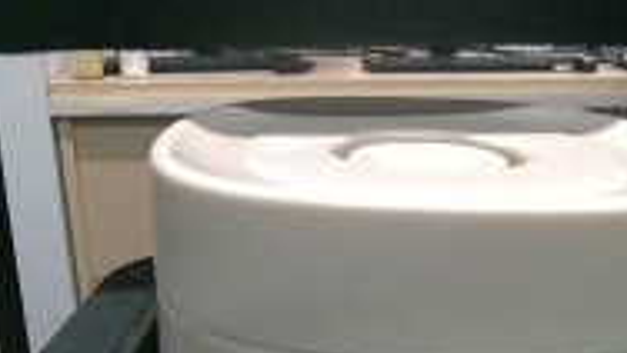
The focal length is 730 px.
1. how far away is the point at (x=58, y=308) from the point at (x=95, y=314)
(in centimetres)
Measured in 3D, the distance from the point at (x=95, y=314) to the point at (x=58, y=308) is 159 cm.
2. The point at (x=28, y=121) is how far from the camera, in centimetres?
Looking through the camera, the point at (x=28, y=121) is about 145 cm away.
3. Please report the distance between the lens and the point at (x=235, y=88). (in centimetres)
The range from the camera to the point at (x=235, y=88) is 150 cm.
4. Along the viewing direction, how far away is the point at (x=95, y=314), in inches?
The distance from the camera to the point at (x=95, y=314) is 3 in.
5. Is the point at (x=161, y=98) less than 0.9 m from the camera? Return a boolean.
False
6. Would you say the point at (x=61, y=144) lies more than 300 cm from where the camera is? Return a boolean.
False
